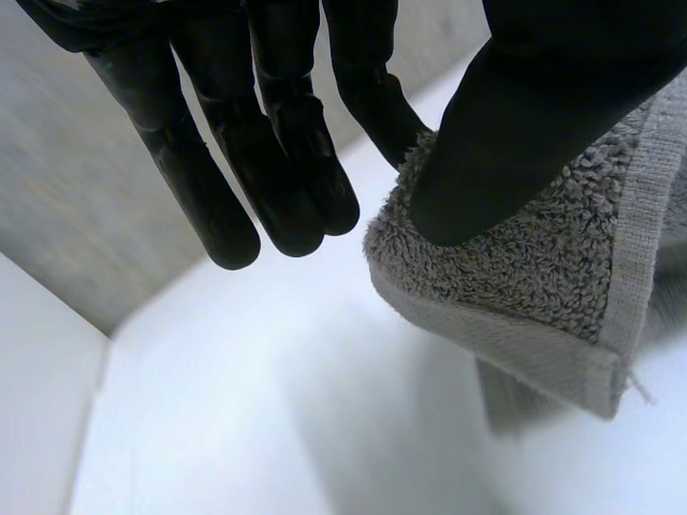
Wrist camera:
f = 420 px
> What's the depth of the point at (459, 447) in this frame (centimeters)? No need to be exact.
~24 centimeters.
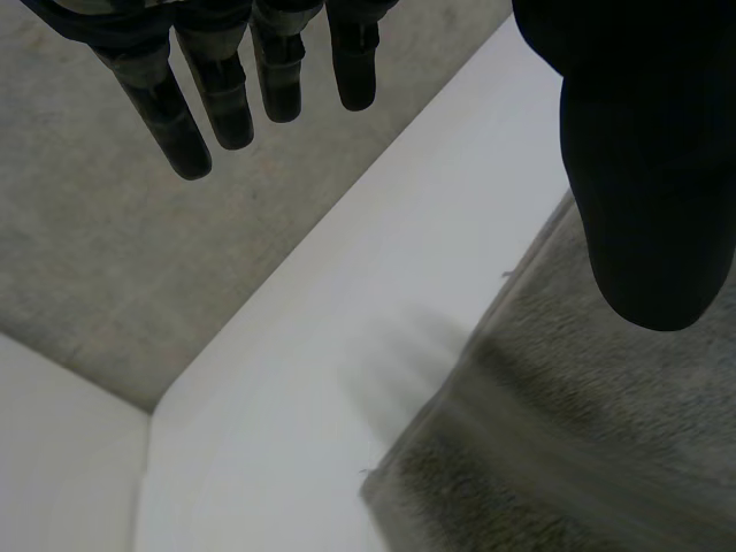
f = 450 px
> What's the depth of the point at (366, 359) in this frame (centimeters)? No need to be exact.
~38 centimeters.
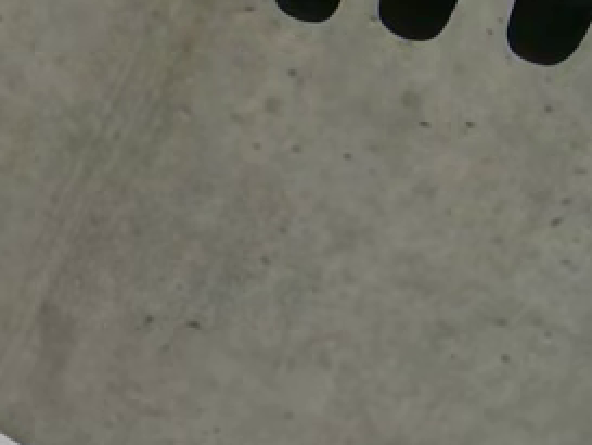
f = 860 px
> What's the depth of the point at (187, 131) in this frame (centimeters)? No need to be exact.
~70 centimeters.
